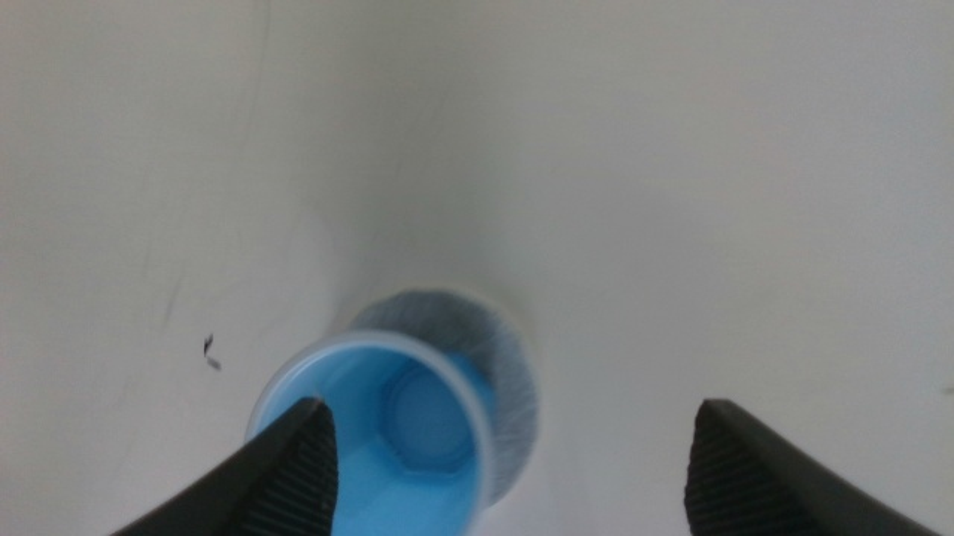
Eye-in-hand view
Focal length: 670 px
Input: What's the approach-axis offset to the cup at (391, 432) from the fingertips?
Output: Approx. 12.5 centimetres.
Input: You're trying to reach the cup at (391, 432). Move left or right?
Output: Left.
